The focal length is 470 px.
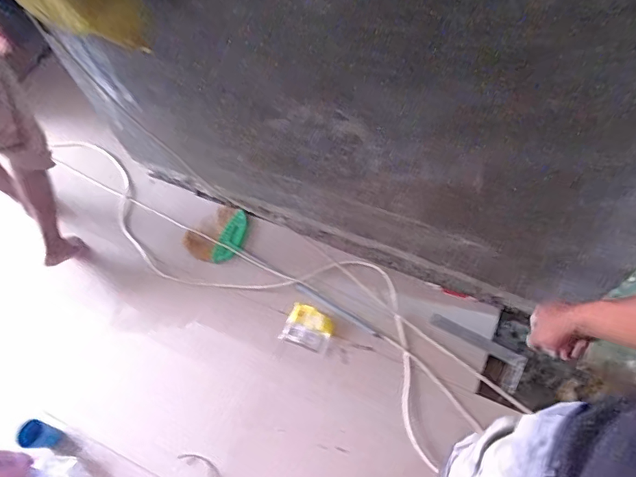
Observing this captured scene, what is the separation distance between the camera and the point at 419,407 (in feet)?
4.391

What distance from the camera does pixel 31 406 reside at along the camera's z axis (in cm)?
140.5

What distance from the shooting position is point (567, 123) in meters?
0.743

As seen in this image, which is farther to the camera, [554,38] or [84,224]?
[84,224]

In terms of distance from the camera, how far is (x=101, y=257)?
161.2cm

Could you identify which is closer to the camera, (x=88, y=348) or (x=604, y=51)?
(x=604, y=51)

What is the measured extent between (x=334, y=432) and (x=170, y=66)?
1086 millimetres

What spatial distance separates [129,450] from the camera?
1341 millimetres

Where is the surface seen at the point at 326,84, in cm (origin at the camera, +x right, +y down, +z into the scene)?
(1.7, -30.9, 93.4)

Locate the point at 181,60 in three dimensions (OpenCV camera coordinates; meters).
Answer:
(-0.317, -0.414, 1.083)

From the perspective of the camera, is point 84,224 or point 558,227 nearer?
point 558,227

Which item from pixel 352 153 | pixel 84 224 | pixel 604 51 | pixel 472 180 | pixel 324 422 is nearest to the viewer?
pixel 604 51

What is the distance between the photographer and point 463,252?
1.298 metres

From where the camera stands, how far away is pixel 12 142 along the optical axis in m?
1.382

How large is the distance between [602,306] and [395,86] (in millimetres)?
496

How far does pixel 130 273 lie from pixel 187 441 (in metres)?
0.603

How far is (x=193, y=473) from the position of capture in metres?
1.310

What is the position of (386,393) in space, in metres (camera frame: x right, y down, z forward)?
(0.204, 0.461, 1.381)

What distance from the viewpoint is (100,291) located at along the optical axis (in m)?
1.576

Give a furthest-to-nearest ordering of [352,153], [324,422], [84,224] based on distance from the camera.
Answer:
[84,224] → [324,422] → [352,153]

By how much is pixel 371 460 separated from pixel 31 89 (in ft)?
4.787

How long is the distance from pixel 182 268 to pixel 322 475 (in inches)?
31.85

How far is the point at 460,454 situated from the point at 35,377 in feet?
4.294
